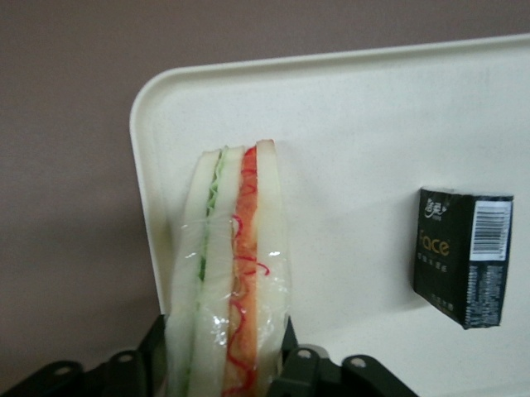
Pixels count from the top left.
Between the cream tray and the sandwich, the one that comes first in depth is the sandwich.
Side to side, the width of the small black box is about 6 cm.
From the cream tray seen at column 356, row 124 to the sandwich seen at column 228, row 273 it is 14 cm.
